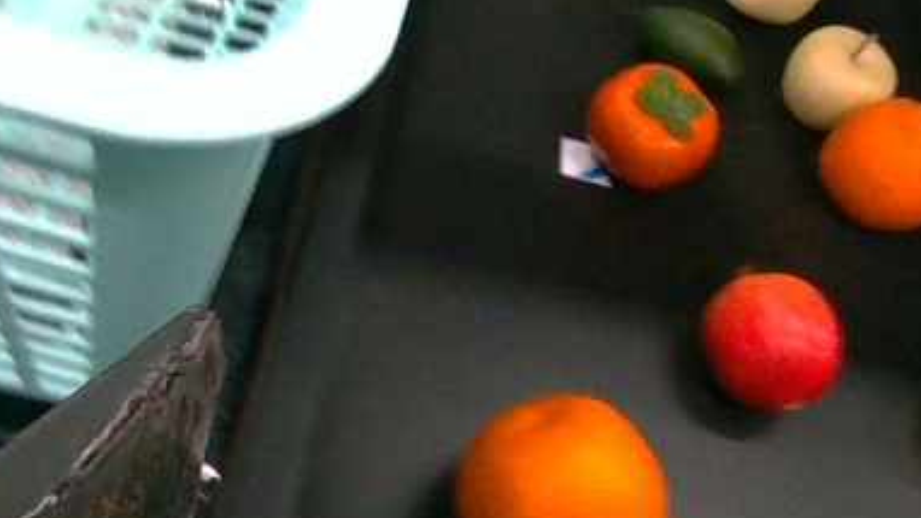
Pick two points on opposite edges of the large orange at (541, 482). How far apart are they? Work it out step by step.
True size ≈ 9.8 cm
Edges: (459, 467), (665, 505)
Size in the image = √((665 − 459)² + (505 − 467)²) = 209 px
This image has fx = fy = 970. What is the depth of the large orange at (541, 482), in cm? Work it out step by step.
Distance from the camera = focal length × true size / size in the image = 970 × 9.8 / 209 = 45.5 cm
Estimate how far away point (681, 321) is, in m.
0.603
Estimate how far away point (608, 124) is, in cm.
64.5
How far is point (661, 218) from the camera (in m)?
0.661
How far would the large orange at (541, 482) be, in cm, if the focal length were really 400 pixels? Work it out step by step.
Distance from the camera = focal length × true size / size in the image = 400 × 9.8 / 209 = 18.8 cm
